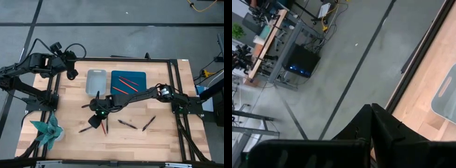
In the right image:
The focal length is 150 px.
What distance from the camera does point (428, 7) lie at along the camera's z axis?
1.51 metres

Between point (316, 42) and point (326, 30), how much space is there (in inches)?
11.82

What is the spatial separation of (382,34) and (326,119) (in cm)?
134.0

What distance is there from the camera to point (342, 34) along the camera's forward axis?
255.6 centimetres

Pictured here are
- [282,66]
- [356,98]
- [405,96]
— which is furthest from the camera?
[282,66]

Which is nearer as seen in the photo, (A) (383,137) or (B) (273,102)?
(A) (383,137)

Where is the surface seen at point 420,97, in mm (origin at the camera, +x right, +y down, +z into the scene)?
(234, 42, 444)

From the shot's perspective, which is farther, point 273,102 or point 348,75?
point 273,102

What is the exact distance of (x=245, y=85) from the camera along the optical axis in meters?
5.40

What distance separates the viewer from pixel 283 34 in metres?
2.65

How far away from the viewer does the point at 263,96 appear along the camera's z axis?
4.45m

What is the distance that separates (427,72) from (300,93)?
2.71 metres

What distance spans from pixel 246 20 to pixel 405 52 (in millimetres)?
2898

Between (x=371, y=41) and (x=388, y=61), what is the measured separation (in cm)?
46.4

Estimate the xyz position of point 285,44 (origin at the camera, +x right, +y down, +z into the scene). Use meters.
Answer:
(-0.997, -0.662, 2.656)

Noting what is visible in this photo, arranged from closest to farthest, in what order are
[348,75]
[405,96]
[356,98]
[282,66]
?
[405,96], [356,98], [348,75], [282,66]

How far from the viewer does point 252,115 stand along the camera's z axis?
3211 mm

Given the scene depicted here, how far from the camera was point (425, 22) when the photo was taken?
4.843 feet

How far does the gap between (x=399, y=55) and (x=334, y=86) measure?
1041mm

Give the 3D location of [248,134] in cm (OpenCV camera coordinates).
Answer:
(-162.5, 86.4, 271.0)

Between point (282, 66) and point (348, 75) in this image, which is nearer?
point (348, 75)

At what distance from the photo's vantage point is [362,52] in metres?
2.04

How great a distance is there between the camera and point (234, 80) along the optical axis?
501.4cm
